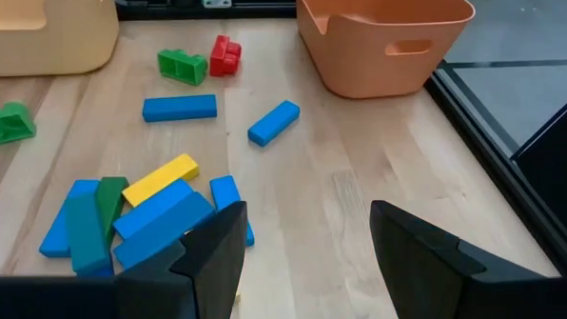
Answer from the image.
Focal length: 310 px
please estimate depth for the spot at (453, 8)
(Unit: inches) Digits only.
15.6
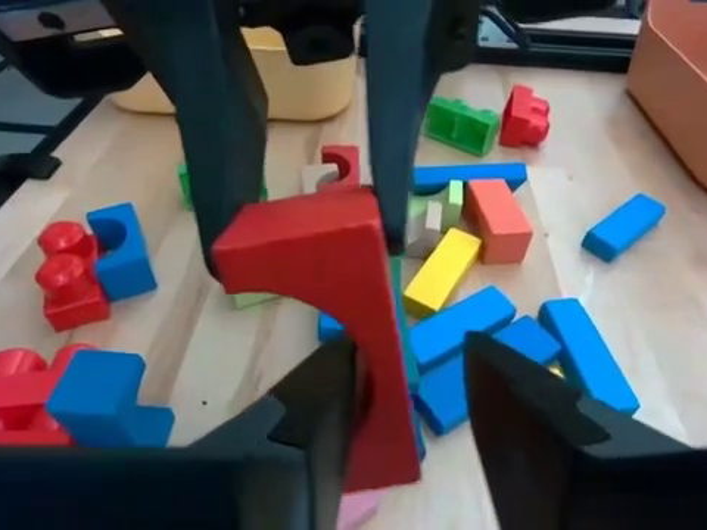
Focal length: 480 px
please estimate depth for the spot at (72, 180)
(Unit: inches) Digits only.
15.6
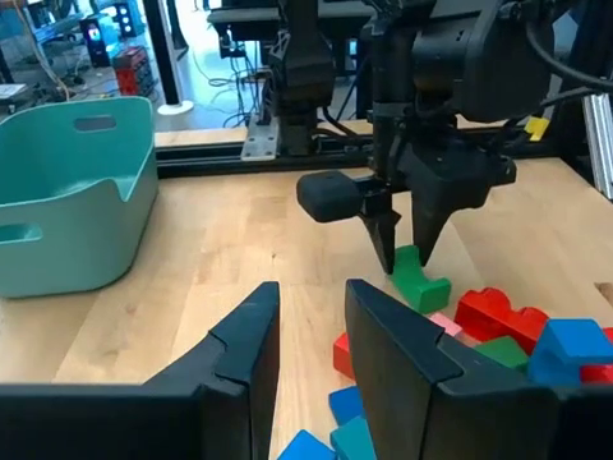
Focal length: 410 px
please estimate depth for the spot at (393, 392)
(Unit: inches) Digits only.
3.1
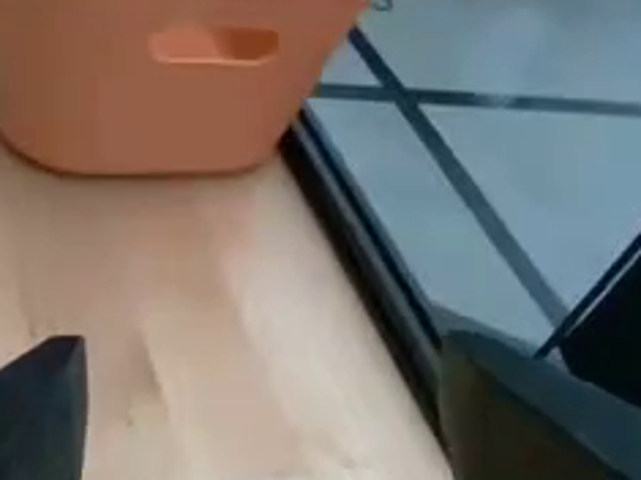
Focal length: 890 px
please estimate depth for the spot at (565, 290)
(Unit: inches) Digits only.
76.5
